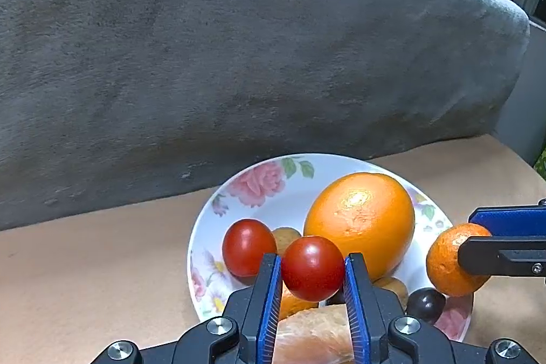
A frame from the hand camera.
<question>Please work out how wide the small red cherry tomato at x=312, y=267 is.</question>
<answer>roughly 0.023 metres</answer>
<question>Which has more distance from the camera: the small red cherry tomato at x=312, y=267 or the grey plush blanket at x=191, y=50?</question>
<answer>The grey plush blanket is more distant.</answer>
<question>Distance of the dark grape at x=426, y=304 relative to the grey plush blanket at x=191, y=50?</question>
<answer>About 0.199 metres, straight-line.</answer>
